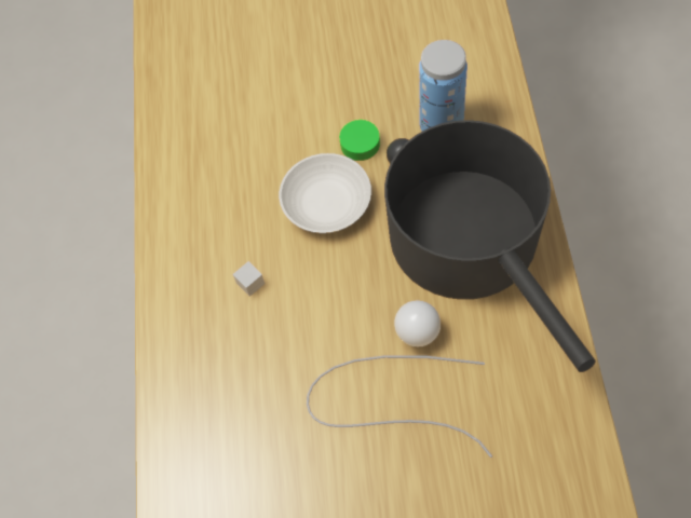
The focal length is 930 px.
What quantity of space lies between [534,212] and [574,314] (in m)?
0.144

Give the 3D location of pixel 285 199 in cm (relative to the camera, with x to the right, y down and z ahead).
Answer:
(-8.1, -8.1, 125.9)

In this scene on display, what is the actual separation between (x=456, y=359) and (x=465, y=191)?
0.797 ft

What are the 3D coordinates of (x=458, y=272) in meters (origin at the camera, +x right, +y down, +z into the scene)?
(0.135, 0.016, 1.122)

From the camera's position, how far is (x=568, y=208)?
7.611 feet

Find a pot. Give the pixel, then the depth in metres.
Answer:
[473,216], 1.244 metres

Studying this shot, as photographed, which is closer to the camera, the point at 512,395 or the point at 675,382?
the point at 512,395

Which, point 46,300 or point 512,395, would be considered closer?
point 512,395

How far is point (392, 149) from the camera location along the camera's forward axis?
4.138 ft

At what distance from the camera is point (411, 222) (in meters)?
1.246

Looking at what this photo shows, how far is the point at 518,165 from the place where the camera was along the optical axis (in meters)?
1.206

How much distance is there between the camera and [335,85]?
4.481ft

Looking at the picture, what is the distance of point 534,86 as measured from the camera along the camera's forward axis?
249.7 cm

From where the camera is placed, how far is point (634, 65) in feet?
8.217

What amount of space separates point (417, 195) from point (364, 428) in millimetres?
331

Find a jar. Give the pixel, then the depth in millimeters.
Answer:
(442,83), 1189 millimeters

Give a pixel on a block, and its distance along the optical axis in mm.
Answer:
(248, 278), 1199 mm

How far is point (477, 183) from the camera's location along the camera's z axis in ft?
4.155

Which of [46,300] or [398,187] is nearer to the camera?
[398,187]

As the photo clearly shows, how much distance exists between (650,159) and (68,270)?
4.912 feet
